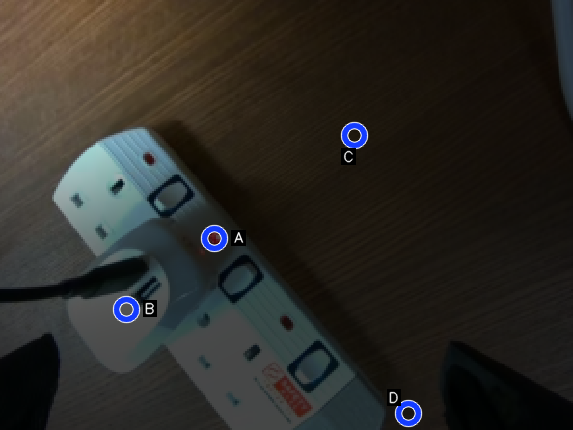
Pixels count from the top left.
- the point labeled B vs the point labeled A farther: the point labeled A
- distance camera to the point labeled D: 204 mm
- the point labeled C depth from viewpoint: 205 mm
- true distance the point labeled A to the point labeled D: 131 mm
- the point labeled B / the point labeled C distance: 136 mm
